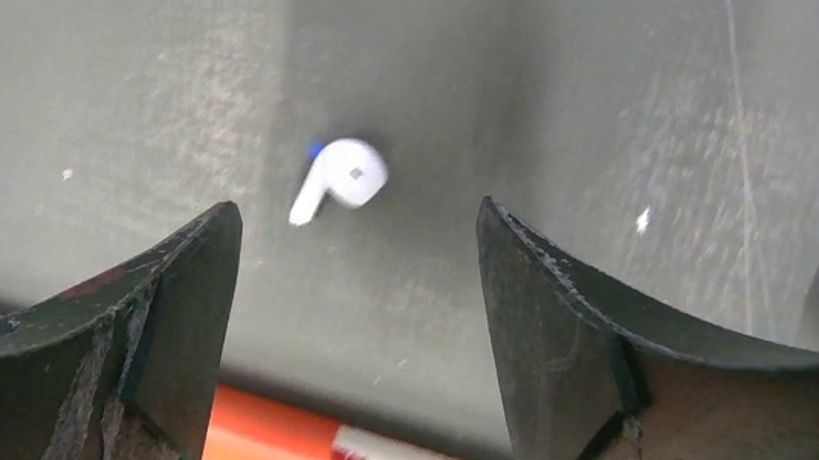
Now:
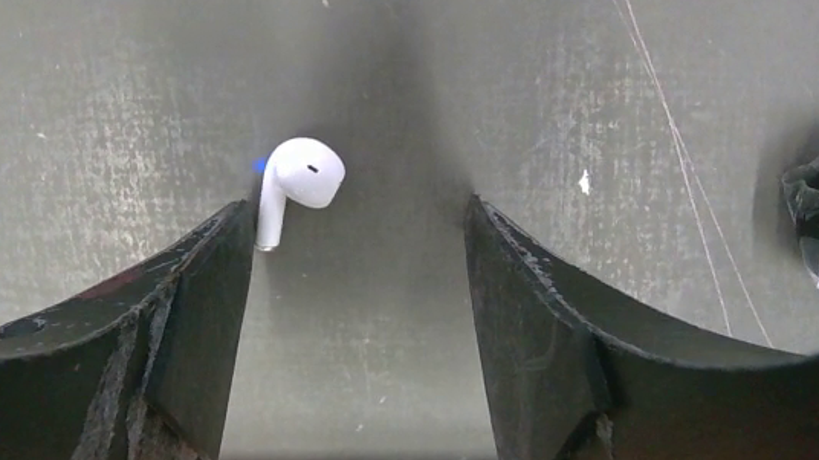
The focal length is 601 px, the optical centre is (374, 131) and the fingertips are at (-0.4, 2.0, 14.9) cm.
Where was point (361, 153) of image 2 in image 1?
[435, 142]
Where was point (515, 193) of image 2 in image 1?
[573, 213]
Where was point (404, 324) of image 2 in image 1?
[438, 303]
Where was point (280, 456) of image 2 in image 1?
[301, 384]
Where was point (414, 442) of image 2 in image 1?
[423, 407]
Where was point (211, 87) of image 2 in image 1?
[316, 49]
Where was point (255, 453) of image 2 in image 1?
[280, 375]
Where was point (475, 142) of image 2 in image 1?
[546, 156]
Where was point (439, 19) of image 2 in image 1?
[540, 34]
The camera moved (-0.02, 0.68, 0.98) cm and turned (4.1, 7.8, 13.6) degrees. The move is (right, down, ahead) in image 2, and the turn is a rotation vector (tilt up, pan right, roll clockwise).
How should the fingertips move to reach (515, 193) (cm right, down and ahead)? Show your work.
Match in image 1: (573, 213)
Lens distortion: small
Corrected for the turn = (573, 213) rotated by (-4.1, -7.8, -13.6) degrees = (506, 215)
Parallax in y = 215 - 193 = 22 px
Pixels from centre = 215 - 131 = 84 px
Depth = (focal length · move down - pixels from centre · move ahead) / parallax = (601 · 0.68 - 84 · 0.98) / 22 = (408.68 - 82.32) / 22 = 326.36 / 22 = 14.8 cm
Right of the camera = (x - centre x) · depth / focal length = (515 - 374) · 14.8 / 601 = 3.5 cm
Down from the camera = (y - centre y) · depth / focal length = (193 - 131) · 14.8 / 601 = 1.5 cm
From the fingertips = (right, down, depth) - fingertips = (3.5, 1.5, 14.8) - (-0.4, 2.0, 14.9) = (3.9, -0.5, -0.1) cm
Between the fingers? maybe
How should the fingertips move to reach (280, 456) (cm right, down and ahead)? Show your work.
Match in image 1: (301, 384)
Lens distortion: small
Corrected for the turn = (301, 384) rotated by (-4.1, -7.8, -13.6) degrees = (284, 462)
Parallax in y = 462 - 456 = 6 px, too small to triangulate
Estimated depth ≈ 16.4 cm
Right of the camera = (x - centre x) · depth / focal length = (280 - 374) · 16.4 / 601 = -2.6 cm
Down from the camera = (y - centre y) · depth / focal length = (456 - 131) · 16.4 / 601 = 8.9 cm
From the fingertips = (right, down, depth) - fingertips = (-2.6, 8.9, 16.4) - (-0.4, 2.0, 14.9) = (-2.2, 6.9, 1.5) cm
Between the fingers? no
